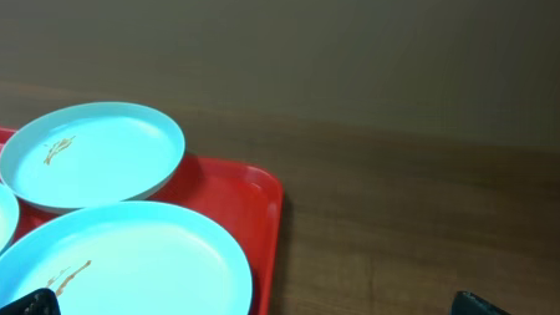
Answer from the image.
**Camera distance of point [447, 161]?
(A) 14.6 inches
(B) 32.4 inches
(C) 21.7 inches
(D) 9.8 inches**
C

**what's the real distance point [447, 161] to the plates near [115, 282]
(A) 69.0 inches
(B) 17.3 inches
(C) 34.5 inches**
B

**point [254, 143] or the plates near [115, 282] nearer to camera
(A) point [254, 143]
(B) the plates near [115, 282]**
B

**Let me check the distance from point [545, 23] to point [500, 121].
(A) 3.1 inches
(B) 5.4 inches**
B

